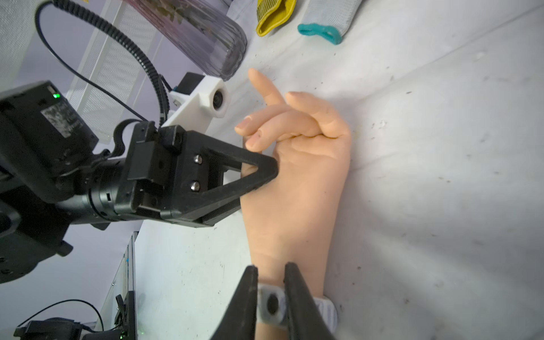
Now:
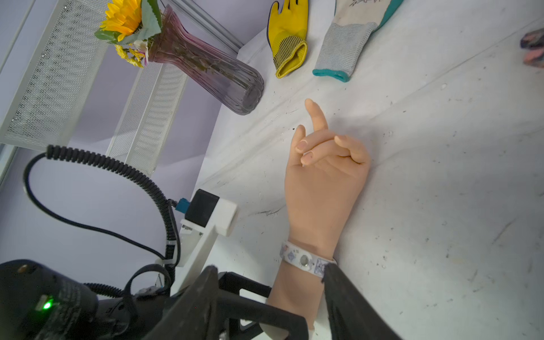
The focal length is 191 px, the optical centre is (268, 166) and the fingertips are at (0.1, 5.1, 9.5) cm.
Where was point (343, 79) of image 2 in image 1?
[333, 40]
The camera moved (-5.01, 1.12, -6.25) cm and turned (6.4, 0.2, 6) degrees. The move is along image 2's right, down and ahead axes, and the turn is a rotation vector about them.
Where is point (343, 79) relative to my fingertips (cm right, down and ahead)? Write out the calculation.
Same point in image 1: (333, 40)
Lens distortion: small
With the camera's turn undone = (333, 40) rotated by (-6.4, -0.2, -6) degrees = (317, 63)
Disparity in x = 317 − 343 = -26 px
Pixels from centre = 317 − 268 = 49 px
Depth = (focal length × move right − pixels from centre × move ahead) ÷ disparity = (191 × (-5.01) − 49 × (-6.25)) ÷ (-26) = (-956.91 − (-306.25)) ÷ (-26) = -650.66 ÷ (-26) = 25.0 cm
Right of the camera ≈ 9.8 cm
Down from the camera ≈ -10.5 cm
From the fingertips = (right, down, depth) − fingertips = (9.8, -10.5, 25.0) − (0.1, 5.1, 9.5) = (9.7, -15.6, 15.5) cm
If I closed now, would that point be between the fingertips? no
